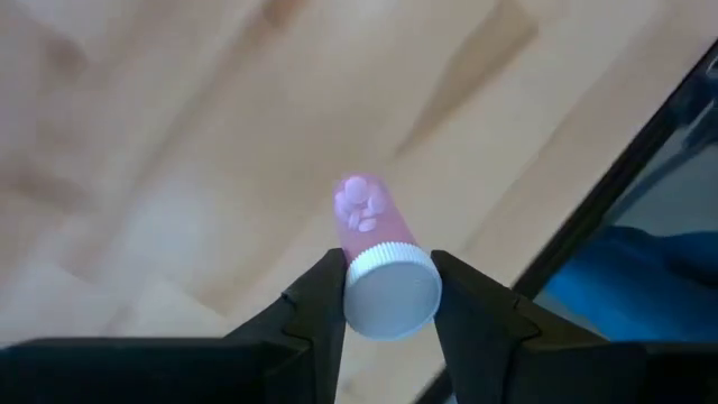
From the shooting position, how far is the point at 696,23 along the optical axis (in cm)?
23.3

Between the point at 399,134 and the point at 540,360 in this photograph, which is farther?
the point at 399,134

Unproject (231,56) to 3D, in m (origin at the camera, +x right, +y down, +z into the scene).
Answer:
(-0.066, -0.076, 0.185)

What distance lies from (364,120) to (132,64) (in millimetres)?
119

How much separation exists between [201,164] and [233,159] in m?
0.02

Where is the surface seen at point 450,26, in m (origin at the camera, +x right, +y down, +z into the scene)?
(0.050, -0.100, 0.202)

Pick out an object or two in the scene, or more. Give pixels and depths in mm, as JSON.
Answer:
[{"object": "small cylindrical plastic bottle", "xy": [379, 264], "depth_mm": 85}]

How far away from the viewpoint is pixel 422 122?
21.3 centimetres

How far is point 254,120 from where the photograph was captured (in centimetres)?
19.4

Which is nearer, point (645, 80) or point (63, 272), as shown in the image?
point (63, 272)

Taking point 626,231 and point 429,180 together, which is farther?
point 626,231

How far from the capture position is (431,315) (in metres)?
0.09

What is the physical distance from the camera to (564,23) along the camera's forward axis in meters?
0.21

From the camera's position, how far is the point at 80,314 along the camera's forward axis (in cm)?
20.1

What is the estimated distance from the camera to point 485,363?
0.07 metres

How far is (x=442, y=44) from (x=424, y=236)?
0.11m

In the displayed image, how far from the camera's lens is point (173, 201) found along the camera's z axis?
0.20 m

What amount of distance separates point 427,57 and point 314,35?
0.210 feet
